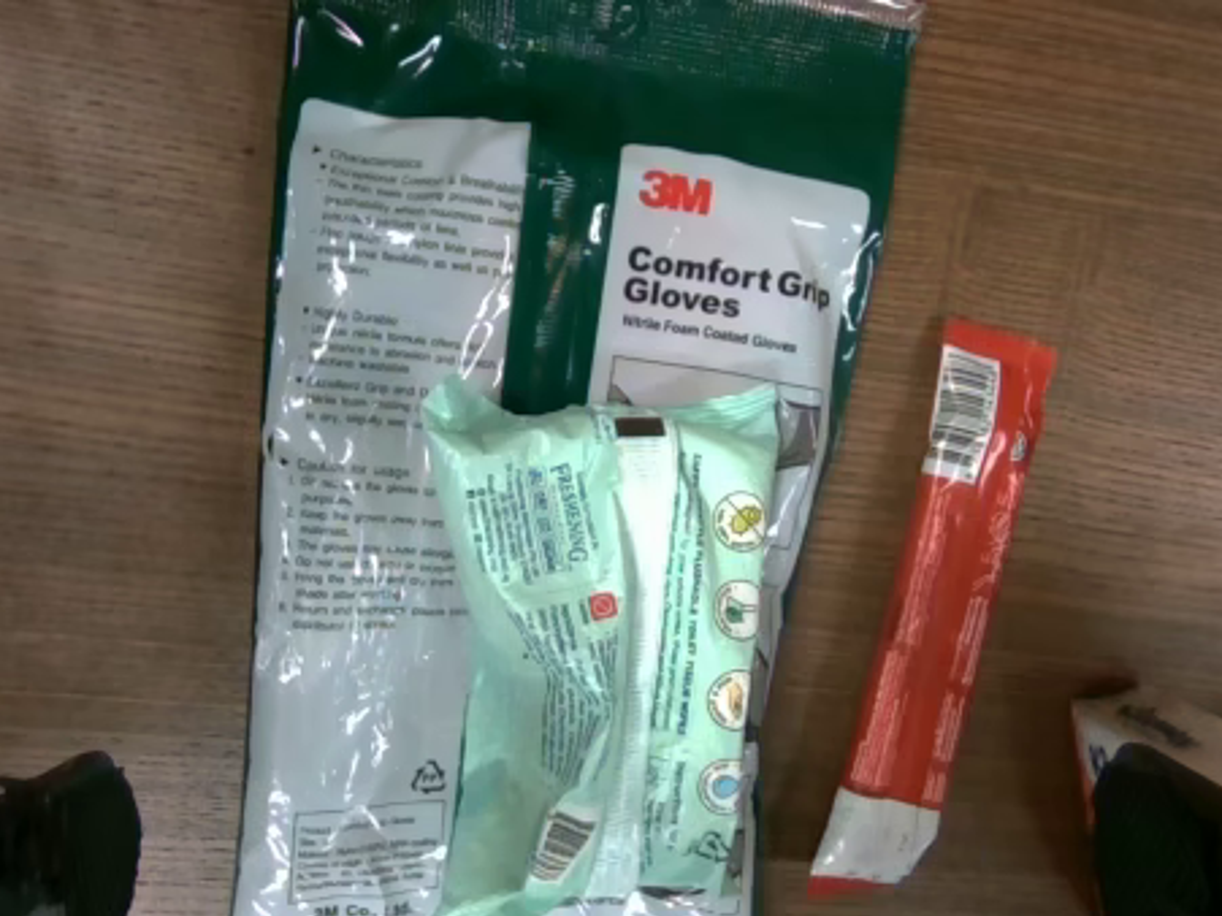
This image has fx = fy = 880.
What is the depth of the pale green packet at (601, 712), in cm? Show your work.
Real size ~ 10.9 cm
Edges: (601, 407), (601, 895)
Size in pixels = 895 - 407 = 488 px
Depth = focal length * real size / size in pixels = 880 * 10.9 / 488 = 19.7 cm
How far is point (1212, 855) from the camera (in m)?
0.075
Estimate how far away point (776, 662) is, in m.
0.232
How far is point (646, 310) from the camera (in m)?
0.200
